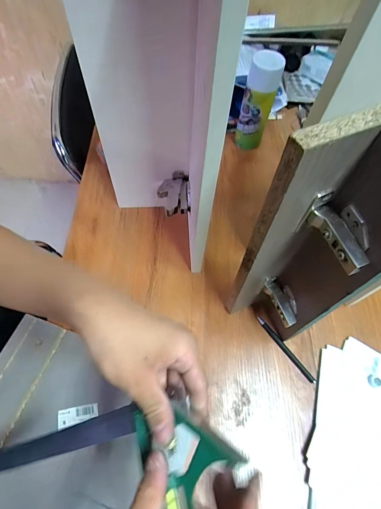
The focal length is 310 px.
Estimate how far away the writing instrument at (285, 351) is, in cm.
53.1
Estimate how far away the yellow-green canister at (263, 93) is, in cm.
69.0
